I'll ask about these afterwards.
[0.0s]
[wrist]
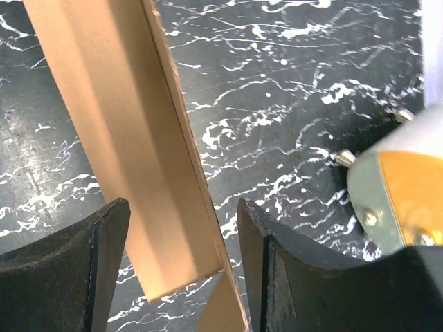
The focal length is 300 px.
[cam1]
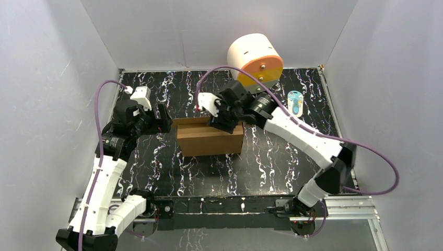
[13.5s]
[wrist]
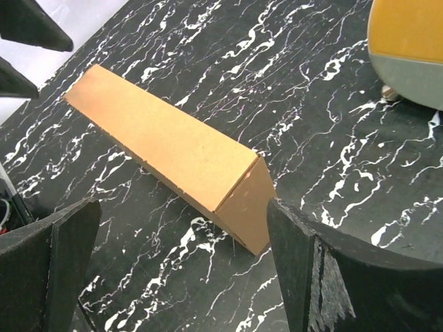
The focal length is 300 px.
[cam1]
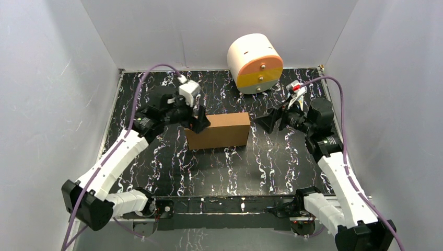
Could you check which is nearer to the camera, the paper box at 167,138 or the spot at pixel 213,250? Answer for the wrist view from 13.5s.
The paper box at 167,138.
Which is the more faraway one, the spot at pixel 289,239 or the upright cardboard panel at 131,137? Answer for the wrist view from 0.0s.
The upright cardboard panel at 131,137.
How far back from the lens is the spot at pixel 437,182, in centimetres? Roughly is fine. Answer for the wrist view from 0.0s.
33cm.
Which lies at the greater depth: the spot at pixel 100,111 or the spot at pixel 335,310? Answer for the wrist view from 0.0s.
The spot at pixel 100,111.
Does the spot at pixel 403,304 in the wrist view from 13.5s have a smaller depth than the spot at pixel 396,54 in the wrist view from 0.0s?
Yes.
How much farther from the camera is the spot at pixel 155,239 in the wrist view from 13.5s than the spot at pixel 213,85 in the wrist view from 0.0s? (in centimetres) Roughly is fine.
6cm.
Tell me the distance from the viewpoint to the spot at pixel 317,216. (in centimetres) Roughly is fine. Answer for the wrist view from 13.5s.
39cm.
